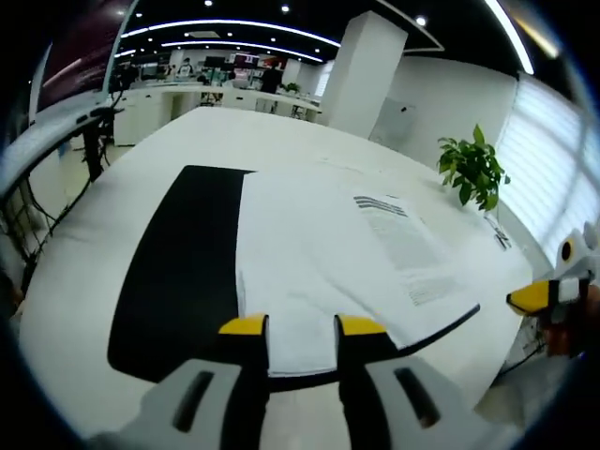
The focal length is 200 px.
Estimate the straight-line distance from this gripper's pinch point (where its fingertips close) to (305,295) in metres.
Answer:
0.055

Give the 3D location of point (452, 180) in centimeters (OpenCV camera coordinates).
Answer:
(63.6, -18.8, 64.4)

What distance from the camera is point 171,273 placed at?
147 millimetres

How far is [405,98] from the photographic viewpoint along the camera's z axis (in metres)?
2.632

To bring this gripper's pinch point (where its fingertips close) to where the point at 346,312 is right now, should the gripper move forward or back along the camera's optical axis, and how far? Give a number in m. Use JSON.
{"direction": "forward", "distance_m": 0.049}

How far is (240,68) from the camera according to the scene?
3481 mm

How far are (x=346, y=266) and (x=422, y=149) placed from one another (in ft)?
10.116

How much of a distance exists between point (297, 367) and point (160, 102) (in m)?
2.573

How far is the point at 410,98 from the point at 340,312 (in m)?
3.769

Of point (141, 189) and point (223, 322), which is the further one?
point (141, 189)

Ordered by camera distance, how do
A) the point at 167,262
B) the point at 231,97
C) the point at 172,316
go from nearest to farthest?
1. the point at 172,316
2. the point at 167,262
3. the point at 231,97

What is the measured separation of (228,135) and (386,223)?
1.447 feet

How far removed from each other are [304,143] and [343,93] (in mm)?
2338

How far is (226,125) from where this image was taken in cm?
54.3

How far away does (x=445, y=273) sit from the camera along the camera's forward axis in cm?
24.7

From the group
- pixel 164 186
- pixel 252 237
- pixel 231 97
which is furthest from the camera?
pixel 231 97

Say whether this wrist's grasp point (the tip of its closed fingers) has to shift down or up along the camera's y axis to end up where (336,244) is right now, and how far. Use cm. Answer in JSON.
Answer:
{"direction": "up", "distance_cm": 3.5}

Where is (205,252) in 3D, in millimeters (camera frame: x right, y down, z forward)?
(-95, 28, 177)

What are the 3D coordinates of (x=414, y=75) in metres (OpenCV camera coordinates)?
(2.053, -2.727, 2.377)

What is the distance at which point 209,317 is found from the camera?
0.432ft

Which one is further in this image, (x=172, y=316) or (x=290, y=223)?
(x=290, y=223)

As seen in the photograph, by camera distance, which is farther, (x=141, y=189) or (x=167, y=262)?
(x=141, y=189)

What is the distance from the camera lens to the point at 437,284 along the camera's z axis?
221 millimetres

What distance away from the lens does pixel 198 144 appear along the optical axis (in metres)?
0.373

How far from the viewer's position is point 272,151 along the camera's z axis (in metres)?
0.436

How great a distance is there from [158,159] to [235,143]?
0.190 meters

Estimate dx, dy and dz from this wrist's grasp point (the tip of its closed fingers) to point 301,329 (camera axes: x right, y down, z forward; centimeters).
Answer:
(-0.4, 2.6, 2.8)
